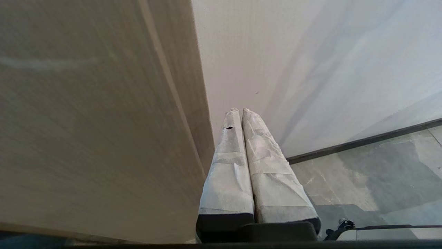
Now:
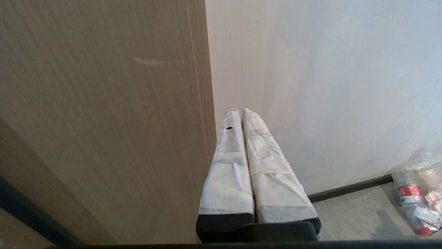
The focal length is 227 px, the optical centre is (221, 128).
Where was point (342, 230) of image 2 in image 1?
[344, 186]
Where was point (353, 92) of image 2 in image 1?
[396, 45]
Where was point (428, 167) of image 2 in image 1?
out of view
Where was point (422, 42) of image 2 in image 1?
out of view
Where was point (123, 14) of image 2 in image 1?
out of view
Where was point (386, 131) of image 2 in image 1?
[418, 87]
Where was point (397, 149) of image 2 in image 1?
[422, 105]
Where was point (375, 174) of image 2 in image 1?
[387, 129]
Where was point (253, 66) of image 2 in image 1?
[268, 16]
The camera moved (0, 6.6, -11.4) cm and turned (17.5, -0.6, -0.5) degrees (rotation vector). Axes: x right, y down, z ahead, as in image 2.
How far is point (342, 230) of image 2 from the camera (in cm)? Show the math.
In image 1: (344, 186)
Lens distortion: small
With the camera's turn undone = (344, 186) rotated by (-17.5, 0.6, 0.5) degrees = (364, 271)
Disparity in y = 271 - 230 = 41 px
Pixels from centre = 271 - 128 = 143 px
Depth = (focal length * move down - pixels from centre * move ahead) / disparity = (227 * 6.6 - 143 * (-11.4)) / 41 = (1498.2 - (-1630.2)) / 41 = 3128.4 / 41 = 76.3 cm
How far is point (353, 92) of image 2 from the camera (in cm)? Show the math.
In image 1: (396, 45)
Lens distortion: small
With the camera's turn undone = (396, 45) rotated by (-17.5, 0.6, 0.5) degrees = (390, 119)
Disparity in x = 390 - 353 = 37 px
Pixels from centre = 390 - 221 = 169 px
Depth = (focal length * move right - pixels from centre * move ahead) / disparity = (227 * 0 - 169 * (-11.4)) / 37 = (0 - (-1926.6)) / 37 = 1926.6 / 37 = 52.1 cm
